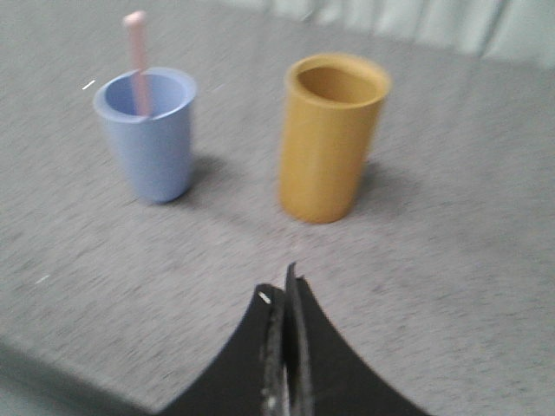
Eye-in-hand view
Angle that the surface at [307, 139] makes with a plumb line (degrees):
1
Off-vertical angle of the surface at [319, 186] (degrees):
1
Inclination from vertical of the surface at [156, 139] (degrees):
5
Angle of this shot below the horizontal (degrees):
46
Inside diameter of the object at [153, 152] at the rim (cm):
7.3
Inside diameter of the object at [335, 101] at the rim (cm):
7.4
